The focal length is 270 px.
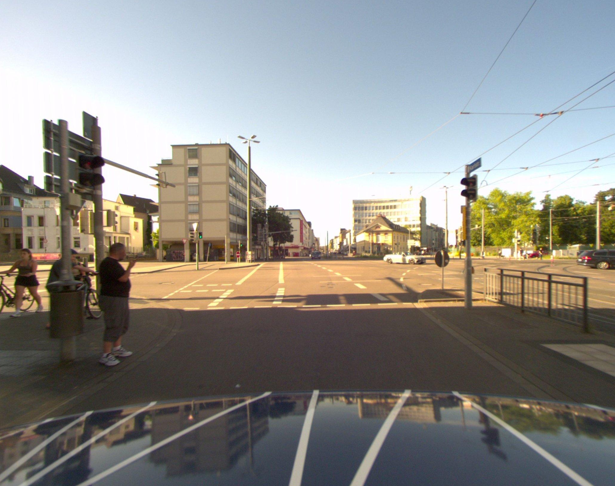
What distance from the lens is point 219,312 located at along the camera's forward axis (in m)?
7.82

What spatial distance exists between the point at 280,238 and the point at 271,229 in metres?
7.20

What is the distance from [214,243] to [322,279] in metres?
38.7

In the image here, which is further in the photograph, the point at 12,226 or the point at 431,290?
the point at 12,226

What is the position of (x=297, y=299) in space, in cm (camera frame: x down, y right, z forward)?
(197, -35, 931)

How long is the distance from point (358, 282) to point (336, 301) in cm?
505

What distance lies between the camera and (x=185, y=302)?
9.63 metres

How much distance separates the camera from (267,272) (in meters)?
20.5

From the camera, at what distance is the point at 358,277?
1569 centimetres

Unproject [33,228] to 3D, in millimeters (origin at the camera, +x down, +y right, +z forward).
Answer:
(-2301, -46189, 47484)

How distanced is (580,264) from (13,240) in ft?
265

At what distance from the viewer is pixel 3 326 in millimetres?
6485

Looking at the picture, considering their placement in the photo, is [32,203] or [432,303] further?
[32,203]

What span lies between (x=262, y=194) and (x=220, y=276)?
175 feet

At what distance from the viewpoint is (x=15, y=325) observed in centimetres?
666

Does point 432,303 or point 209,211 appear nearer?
point 432,303

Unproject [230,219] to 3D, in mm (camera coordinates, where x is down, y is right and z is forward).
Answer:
(-3815, -12783, 46061)

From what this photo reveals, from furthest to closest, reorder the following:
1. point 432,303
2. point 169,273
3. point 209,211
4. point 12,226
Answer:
point 12,226
point 209,211
point 169,273
point 432,303

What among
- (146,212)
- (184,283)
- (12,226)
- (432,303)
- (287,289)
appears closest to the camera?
(432,303)

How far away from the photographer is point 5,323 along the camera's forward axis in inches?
268

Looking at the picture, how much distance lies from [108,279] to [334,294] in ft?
24.7

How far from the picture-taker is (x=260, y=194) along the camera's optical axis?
67.3 meters

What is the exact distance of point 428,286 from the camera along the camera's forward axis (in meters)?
11.4
